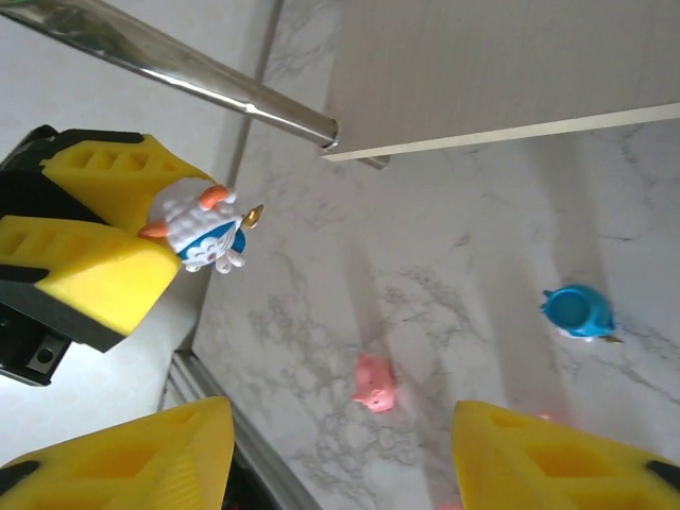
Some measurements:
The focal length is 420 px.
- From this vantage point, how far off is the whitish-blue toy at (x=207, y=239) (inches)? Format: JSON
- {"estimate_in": 5.3}
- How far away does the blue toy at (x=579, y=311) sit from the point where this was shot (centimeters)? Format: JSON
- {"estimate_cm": 21.0}
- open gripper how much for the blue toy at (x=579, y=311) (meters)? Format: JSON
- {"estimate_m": 0.036}
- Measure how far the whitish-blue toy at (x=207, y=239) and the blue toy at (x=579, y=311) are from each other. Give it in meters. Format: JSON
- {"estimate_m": 0.183}
